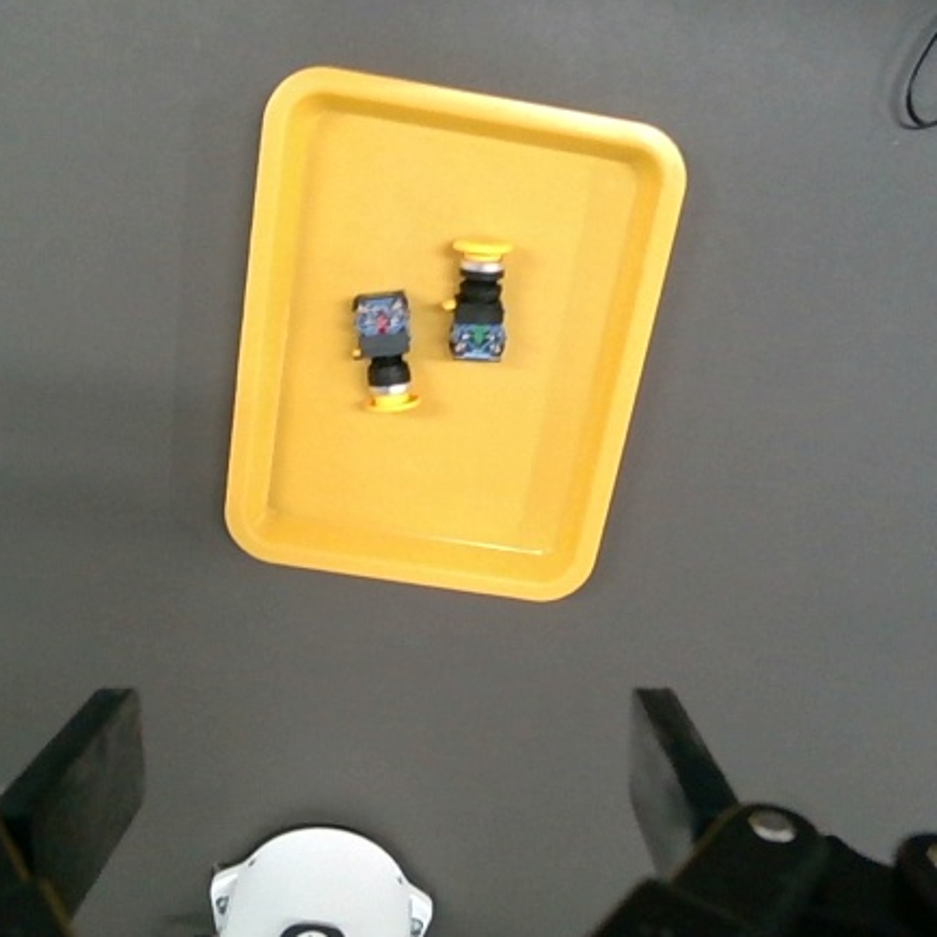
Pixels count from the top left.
Query: width check, the yellow tray vs 10 centimetres: is it wider
Return a boolean.
Result: true
Query: what depth is the yellow tray at
Answer in a sentence.
Result: It's 61.2 centimetres away.
